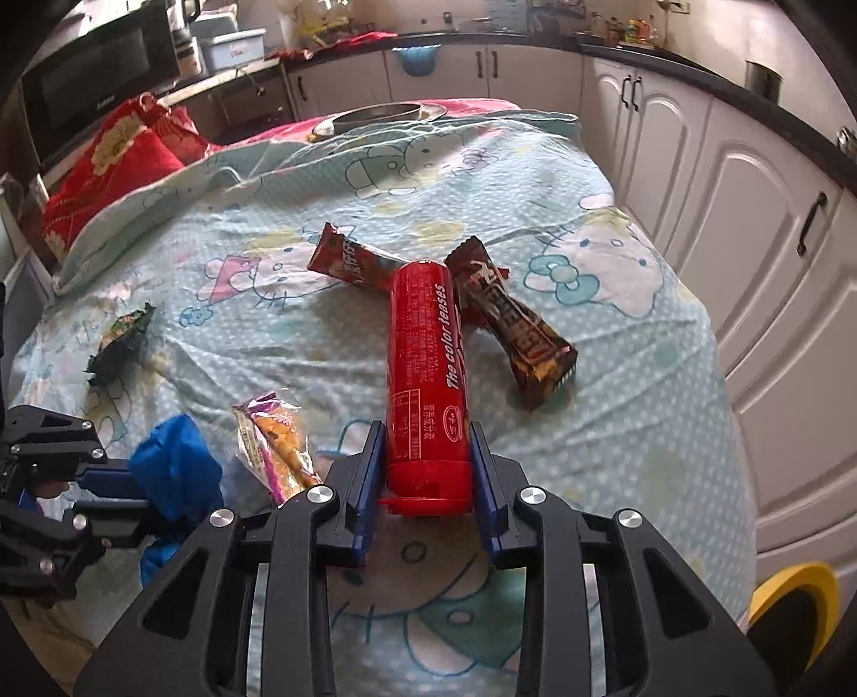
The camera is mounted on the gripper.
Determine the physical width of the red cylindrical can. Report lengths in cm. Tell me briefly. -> The width across the red cylindrical can works out to 2.6 cm.
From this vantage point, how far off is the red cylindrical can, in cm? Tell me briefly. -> In this image, the depth of the red cylindrical can is roughly 9.0 cm.
